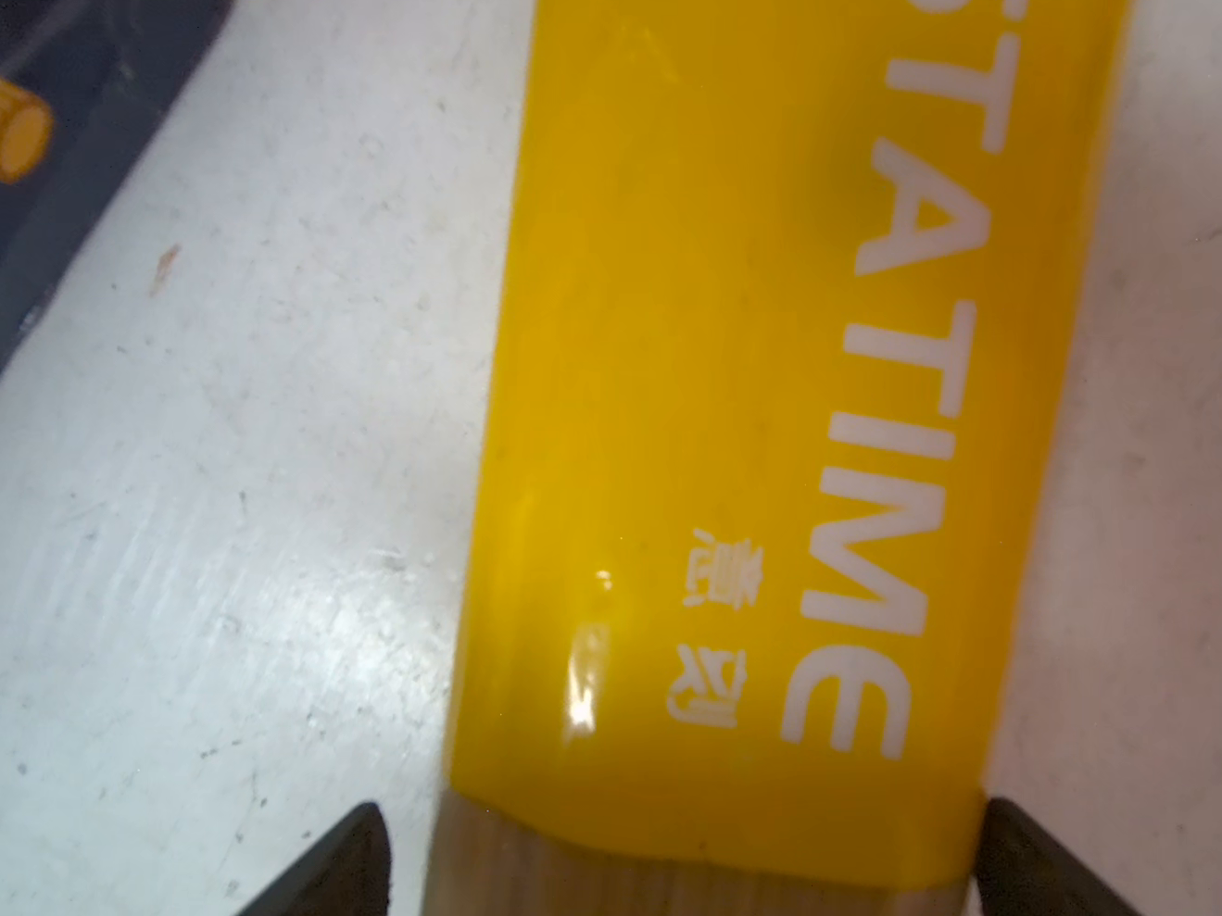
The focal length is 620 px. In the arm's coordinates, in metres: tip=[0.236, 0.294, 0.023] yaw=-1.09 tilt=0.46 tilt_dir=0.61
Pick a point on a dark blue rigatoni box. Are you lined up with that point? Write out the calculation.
Dark blue rigatoni box: pixel (13, 48)
Where the gripper would land: (665, 835)
Error right in the image ≈ -0.087 m
Error up in the image ≈ 0.106 m
Image right, in the arm's axes = (cos(yaw), sin(yaw)) = (cos(-1.09), sin(-1.09)) = (0.462, -0.887)
Image up, in the arm's axes = (-sin(yaw), cos(yaw)) = (0.887, 0.462)
Move = error right × image right + error up × image up = -0.087 × (0.462, -0.887) + 0.106 × (0.887, 0.462) = (0.054, 0.126) m
New position = tip + move = (0.236, 0.294) + (0.054, 0.126) = (0.290, 0.420) m
Length of the move = √(0.054² + 0.126²) = 0.137 m
Lined up (within 0.02 m)? 0.137 ≥ 0.02, so no
